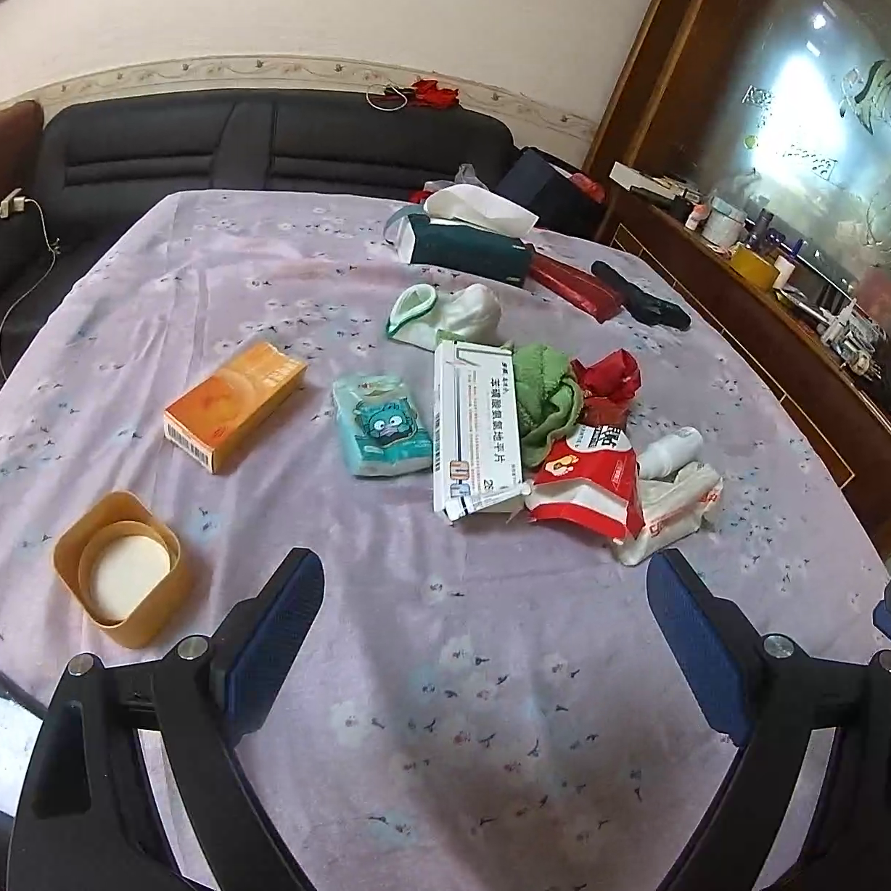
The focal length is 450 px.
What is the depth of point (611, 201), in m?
1.275
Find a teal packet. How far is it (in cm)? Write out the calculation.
Pixel: (386, 437)
Edge pixels: (339, 432), (419, 416)
Size in pixels = √((419 - 339)² + (432 - 416)²) = 82 px
Physical size ≈ 5.3 cm
Distance from the camera = focal length × physical size / size in pixels = 450 × 5.3 / 82 = 29.1 cm
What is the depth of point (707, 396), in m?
0.496
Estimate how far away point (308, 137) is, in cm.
109.7
